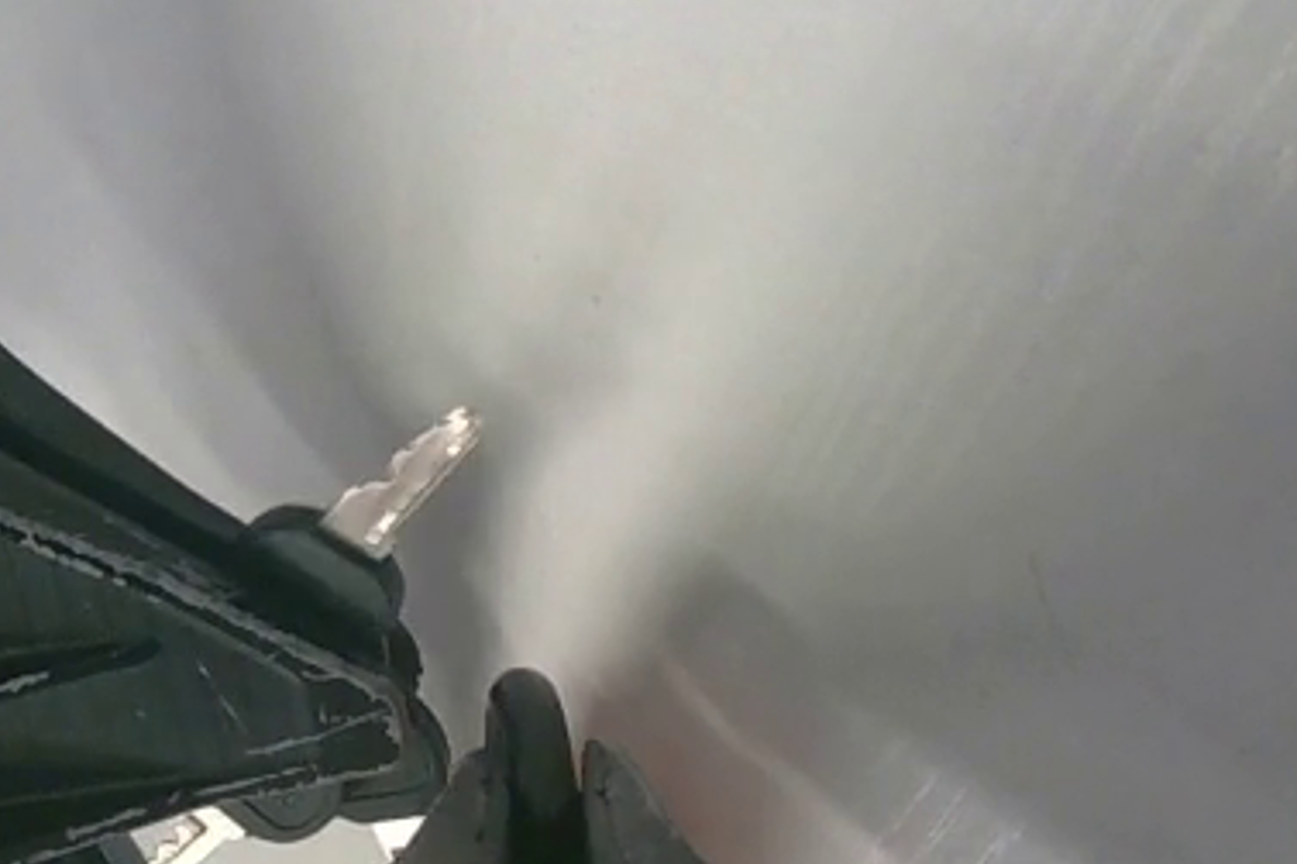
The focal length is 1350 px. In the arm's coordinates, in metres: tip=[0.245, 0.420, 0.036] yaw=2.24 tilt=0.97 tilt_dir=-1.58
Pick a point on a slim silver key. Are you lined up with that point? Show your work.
Slim silver key: pixel (369, 514)
Spot straight below the gripper: (689, 721)
Gap right in the picture ≈ -0.046 m
Gap up in the picture ≈ 0.020 m
Picture right, in the arm's axes = (cos(yaw), sin(yaw)) = (cos(2.24), sin(2.24)) = (-0.620, 0.784)
Picture up, in the arm's axes = (-sin(yaw), cos(yaw)) = (-0.784, -0.620)
Move = gap right × picture right + gap up × picture up = -0.046 × (-0.620, 0.784) + 0.020 × (-0.784, -0.620) = (0.013, -0.048) m
Target = tip + move = (0.245, 0.420) + (0.013, -0.048) = (0.258, 0.372) m
Length of the move = √(0.013² + (-0.048)²) = 0.050 m
Lined up (within 0.02 m)? 0.050 ≥ 0.02, so no
